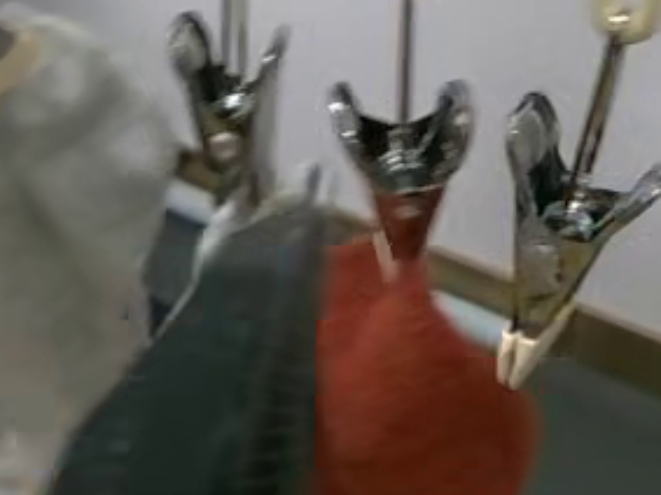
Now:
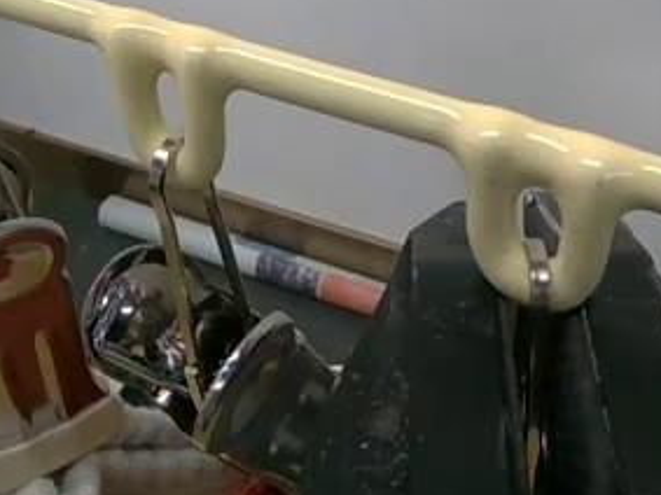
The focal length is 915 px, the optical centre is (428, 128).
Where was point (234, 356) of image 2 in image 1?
moved
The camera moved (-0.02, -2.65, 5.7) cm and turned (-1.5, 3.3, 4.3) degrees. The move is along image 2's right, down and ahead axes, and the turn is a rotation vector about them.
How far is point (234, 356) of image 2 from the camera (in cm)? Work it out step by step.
Same point in image 1: it moved, so can't triangulate
Estimated depth ≈ 10.4 cm
